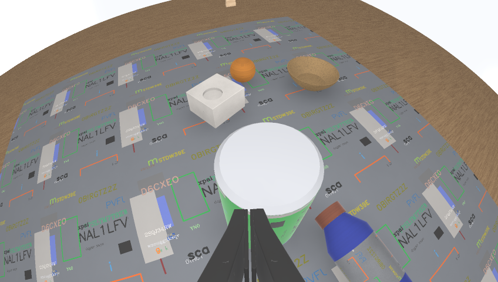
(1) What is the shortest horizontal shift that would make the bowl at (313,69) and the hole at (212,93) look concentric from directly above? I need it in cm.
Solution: about 17.7 cm
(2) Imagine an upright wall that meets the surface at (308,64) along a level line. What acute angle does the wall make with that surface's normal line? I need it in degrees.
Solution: about 53°
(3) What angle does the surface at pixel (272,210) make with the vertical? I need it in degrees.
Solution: about 45°
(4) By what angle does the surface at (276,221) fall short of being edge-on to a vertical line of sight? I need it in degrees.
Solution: about 0°
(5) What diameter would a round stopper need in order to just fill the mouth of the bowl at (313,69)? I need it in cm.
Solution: about 8.9 cm
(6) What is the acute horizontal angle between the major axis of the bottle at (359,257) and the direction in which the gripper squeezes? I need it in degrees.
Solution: about 61°
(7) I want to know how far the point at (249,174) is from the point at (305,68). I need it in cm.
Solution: about 31.6 cm
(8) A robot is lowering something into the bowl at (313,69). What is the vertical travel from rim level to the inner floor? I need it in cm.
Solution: about 2.5 cm
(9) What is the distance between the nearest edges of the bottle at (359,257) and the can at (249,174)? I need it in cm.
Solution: about 1.5 cm
